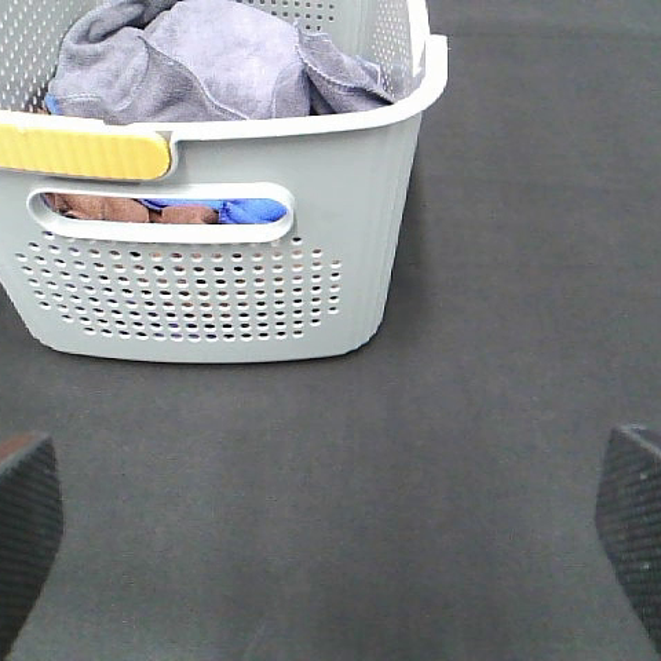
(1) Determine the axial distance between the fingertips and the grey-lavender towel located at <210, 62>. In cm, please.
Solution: 42.9 cm.
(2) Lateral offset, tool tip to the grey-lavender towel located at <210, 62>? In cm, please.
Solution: 8.1 cm left.
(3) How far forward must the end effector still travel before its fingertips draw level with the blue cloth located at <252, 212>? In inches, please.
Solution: 12.5 in.
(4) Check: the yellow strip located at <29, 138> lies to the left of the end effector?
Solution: Yes.
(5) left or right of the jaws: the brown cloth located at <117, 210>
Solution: Left.
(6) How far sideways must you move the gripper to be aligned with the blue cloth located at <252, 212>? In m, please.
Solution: 0.043 m left.
